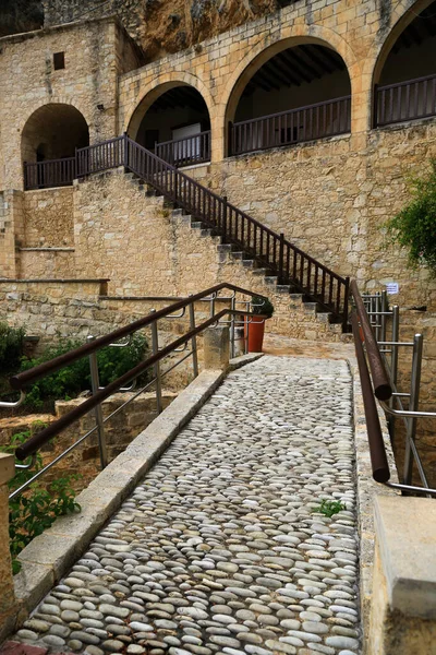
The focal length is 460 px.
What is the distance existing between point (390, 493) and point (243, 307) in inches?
292

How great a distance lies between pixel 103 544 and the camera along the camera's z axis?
2531mm

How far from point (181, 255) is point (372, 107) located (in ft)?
19.2

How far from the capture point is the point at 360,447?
3637 millimetres

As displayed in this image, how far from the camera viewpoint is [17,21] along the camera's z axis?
19734 millimetres

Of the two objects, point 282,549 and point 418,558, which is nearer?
point 418,558

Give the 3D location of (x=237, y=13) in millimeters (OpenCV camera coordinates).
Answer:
(595, -9780, 14453)

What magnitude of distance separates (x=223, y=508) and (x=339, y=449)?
4.23 feet

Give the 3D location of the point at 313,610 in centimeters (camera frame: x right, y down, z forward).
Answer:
(42, 125, 204)

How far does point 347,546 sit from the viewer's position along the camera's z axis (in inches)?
98.7

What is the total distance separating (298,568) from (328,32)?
12.8 m

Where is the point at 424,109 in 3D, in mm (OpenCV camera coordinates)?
(4533, -4773, 10164)

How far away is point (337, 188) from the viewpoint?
37.5ft

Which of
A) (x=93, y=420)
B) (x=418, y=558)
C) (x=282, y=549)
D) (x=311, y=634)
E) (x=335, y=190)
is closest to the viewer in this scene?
(x=418, y=558)

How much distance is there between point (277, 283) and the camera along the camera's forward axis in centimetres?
1042

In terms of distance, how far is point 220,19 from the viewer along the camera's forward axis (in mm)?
14734

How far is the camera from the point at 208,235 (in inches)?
456

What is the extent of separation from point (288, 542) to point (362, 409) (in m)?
2.27

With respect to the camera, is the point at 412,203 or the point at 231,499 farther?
the point at 412,203

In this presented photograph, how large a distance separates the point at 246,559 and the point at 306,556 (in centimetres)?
32

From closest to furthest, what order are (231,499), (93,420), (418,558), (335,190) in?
(418,558) → (231,499) → (93,420) → (335,190)

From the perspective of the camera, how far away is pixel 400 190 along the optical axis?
1064cm

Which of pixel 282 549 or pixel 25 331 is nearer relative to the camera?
pixel 282 549
